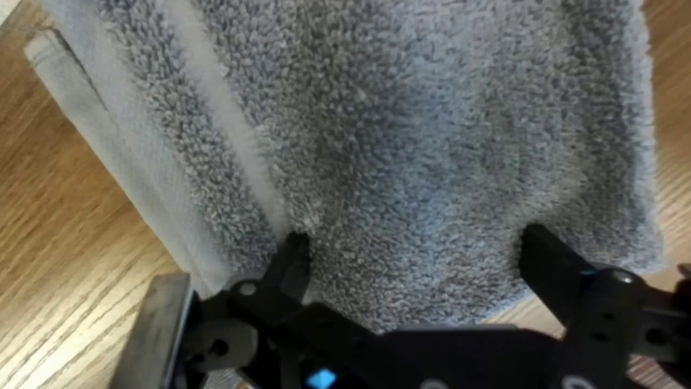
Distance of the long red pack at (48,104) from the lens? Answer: I can't see the long red pack here.
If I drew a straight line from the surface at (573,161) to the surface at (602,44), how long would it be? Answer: 4.1 cm.
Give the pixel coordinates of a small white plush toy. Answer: No small white plush toy in view, so I can't say.
